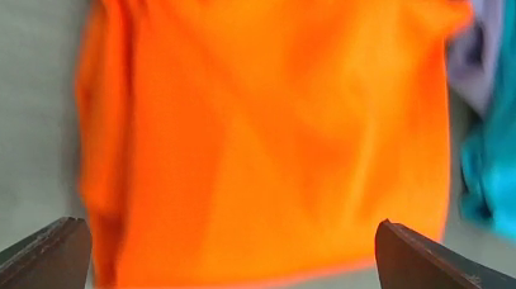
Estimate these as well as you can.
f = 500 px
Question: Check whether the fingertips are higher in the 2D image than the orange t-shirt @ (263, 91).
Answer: No.

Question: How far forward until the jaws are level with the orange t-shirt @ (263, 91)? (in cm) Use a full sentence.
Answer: The axial distance from the jaws to the orange t-shirt @ (263, 91) is 10.6 centimeters.

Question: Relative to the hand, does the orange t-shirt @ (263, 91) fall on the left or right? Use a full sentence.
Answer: Relative to the end effector, the orange t-shirt @ (263, 91) falls on the right.

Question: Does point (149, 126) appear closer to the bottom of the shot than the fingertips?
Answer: No.

